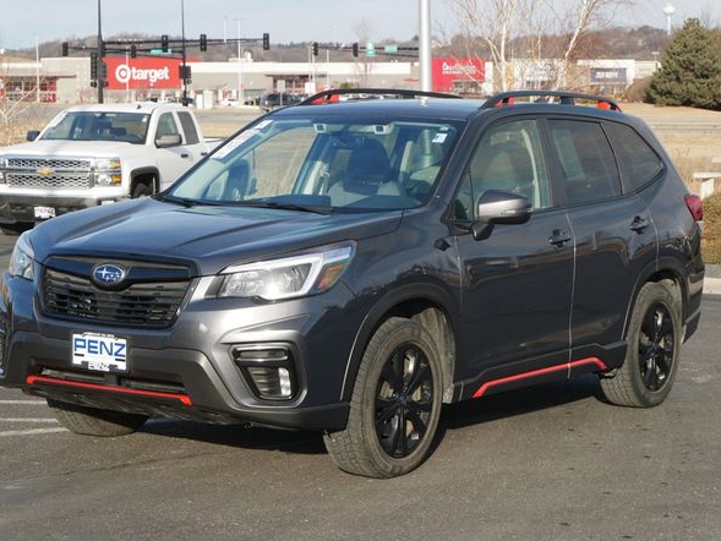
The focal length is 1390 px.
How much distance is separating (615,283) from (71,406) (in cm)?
320

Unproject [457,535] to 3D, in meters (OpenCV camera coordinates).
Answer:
(0.41, 1.11, 5.84)

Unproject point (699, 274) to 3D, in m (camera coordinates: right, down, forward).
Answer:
(2.23, 0.03, 9.17)

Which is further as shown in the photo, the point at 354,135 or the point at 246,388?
the point at 354,135

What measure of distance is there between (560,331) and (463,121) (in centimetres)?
130

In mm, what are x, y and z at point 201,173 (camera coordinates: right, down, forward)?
(-917, -561, 8026)

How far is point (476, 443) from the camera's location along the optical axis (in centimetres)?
766

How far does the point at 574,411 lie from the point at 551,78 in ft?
66.9

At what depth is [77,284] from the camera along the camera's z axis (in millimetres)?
6467

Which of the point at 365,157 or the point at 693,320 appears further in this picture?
the point at 693,320

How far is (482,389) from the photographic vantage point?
7378 millimetres

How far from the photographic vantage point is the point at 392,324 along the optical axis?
663 cm

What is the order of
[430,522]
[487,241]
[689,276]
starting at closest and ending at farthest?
1. [430,522]
2. [487,241]
3. [689,276]

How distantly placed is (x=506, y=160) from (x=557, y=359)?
1151 mm

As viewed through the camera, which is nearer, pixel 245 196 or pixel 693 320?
pixel 245 196

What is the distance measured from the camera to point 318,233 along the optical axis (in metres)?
6.50

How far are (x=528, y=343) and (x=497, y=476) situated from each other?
0.93 m

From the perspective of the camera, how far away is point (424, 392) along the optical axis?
6899 mm

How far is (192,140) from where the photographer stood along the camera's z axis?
22.3m

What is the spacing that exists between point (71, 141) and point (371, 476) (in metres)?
14.9

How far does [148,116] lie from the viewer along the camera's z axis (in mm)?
21248

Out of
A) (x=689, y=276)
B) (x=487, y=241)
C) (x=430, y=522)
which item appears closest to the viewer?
(x=430, y=522)

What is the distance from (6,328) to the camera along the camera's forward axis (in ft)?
22.2
